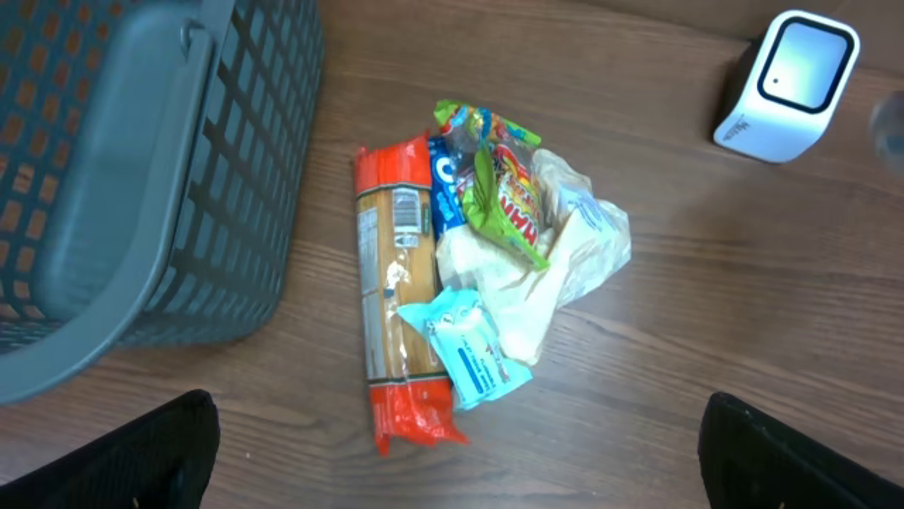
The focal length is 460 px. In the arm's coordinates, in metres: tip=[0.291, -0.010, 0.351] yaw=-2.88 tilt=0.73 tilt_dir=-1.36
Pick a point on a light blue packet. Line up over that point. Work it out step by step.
Light blue packet: pixel (466, 347)
Spot straight below the gripper: (435, 390)
Offset right in the image ≈ 0.026 m
Offset up in the image ≈ 0.036 m
Image right, in the arm's axes = (cos(yaw), sin(yaw)) = (cos(-2.88), sin(-2.88)) = (-0.966, -0.259)
Image up, in the arm's axes = (-sin(yaw), cos(yaw)) = (0.259, -0.966)
Move = offset right × image right + offset up × image up = 0.026 × (-0.966, -0.259) + 0.036 × (0.259, -0.966) = (-0.016, -0.042) m
New position = tip + move = (0.291, -0.010) + (-0.016, -0.042) = (0.275, -0.052) m
Distance to move = √((-0.016)² + (-0.042)²) = 0.045 m
Lined up to begin with (within 0.02 m)? 0.045 ≥ 0.02, so no
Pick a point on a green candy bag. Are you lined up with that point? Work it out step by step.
Green candy bag: pixel (504, 191)
Spot straight below the gripper: (435, 390)
Offset right in the image ≈ 0.056 m
Offset up in the image ≈ 0.166 m
Image right, in the arm's axes = (cos(yaw), sin(yaw)) = (cos(-2.88), sin(-2.88)) = (-0.966, -0.259)
Image up, in the arm's axes = (-sin(yaw), cos(yaw)) = (0.259, -0.966)
Move = offset right × image right + offset up × image up = 0.056 × (-0.966, -0.259) + 0.166 × (0.259, -0.966) = (-0.011, -0.175) m
New position = tip + move = (0.291, -0.010) + (-0.011, -0.175) = (0.280, -0.185) m
Distance to move = √((-0.011)² + (-0.175)²) = 0.175 m
Lined up (within 0.02 m)? 0.175 ≥ 0.02, so no
